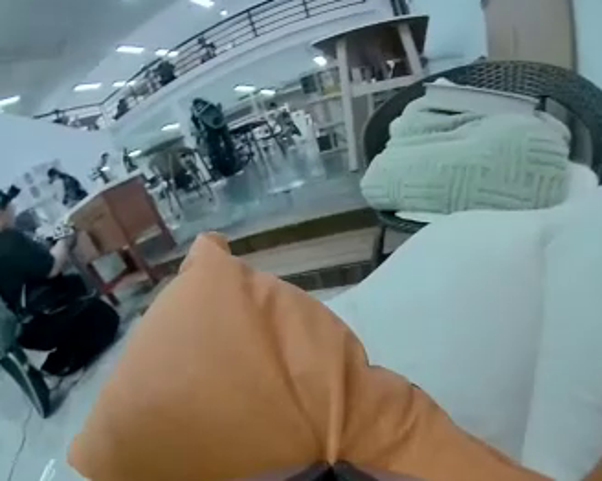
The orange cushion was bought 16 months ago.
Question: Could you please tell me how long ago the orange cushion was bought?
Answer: 16 months ago

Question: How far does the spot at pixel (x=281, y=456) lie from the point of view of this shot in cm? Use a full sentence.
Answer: The z-distance from the camera to the spot at pixel (x=281, y=456) is 9.4 centimeters.

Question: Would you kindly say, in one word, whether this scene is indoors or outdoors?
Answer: Indoors

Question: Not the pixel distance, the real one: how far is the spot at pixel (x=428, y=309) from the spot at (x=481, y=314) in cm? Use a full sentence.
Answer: Measured in 3D, the distance from the spot at pixel (x=428, y=309) to the spot at (x=481, y=314) is 6.3 centimeters.

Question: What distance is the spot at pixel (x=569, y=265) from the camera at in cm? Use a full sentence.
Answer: Measured from the camera, the spot at pixel (x=569, y=265) is 21.9 centimeters away.

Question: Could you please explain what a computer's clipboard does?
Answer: It temporarily holds copied or cut content so that it can be pasted elsewhere.

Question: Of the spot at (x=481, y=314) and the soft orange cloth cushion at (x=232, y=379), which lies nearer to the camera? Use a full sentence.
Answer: Comparing the spot at (x=481, y=314) with the soft orange cloth cushion at (x=232, y=379), the nearer to the camera is the soft orange cloth cushion.

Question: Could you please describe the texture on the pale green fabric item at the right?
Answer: It has a raised pattern of ribbed lines running in different directions.

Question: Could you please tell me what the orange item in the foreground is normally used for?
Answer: It is a cushion, normally used to make sitting or leaning more comfortable.

